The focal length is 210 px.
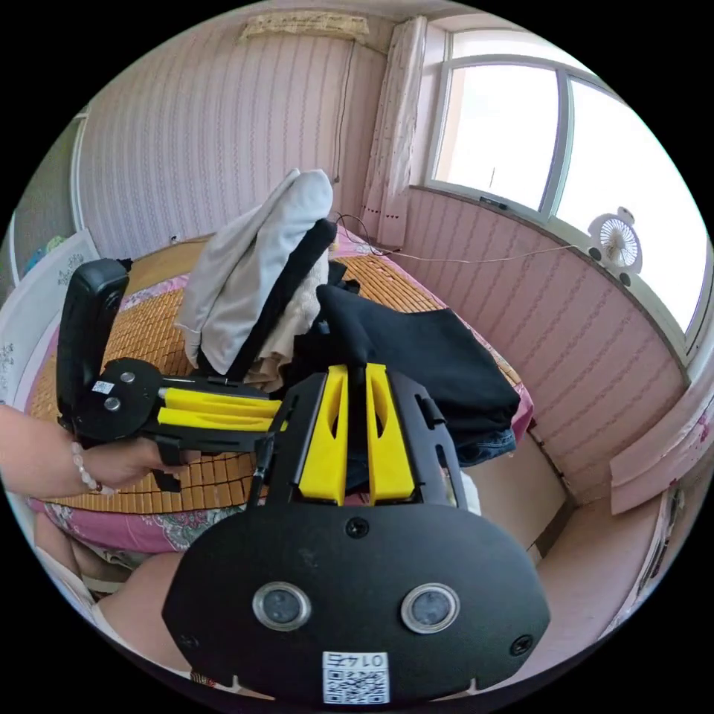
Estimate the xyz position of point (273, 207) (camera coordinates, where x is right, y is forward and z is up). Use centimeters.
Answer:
(-16.7, 32.7, 30.9)

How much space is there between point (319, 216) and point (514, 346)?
166.6 centimetres

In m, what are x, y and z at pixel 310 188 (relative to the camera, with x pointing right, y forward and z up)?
(-0.093, 0.324, 0.348)

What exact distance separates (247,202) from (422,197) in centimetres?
176.0

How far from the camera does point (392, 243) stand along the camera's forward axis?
209.7cm

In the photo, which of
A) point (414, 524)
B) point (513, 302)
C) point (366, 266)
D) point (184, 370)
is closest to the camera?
point (414, 524)

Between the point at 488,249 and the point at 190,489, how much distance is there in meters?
2.05

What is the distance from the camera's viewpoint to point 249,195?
5.110 ft

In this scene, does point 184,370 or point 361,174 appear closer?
point 184,370

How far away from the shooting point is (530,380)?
1283 mm

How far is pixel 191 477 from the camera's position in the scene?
36.2cm

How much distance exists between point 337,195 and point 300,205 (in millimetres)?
2185

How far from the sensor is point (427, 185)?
62.65 inches

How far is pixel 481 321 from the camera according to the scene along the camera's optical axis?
1601 millimetres

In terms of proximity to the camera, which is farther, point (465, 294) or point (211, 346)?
point (465, 294)

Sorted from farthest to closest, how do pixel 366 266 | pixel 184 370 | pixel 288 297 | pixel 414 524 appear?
pixel 366 266, pixel 184 370, pixel 288 297, pixel 414 524

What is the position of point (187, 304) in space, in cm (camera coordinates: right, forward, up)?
(-43.1, 41.6, 15.0)

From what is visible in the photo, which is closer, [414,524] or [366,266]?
[414,524]

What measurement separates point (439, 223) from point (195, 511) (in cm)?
233.0

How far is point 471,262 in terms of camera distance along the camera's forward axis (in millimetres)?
1466

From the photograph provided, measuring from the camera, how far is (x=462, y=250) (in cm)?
150.4

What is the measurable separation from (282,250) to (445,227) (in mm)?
1806

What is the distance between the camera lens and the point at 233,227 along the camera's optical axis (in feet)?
1.17
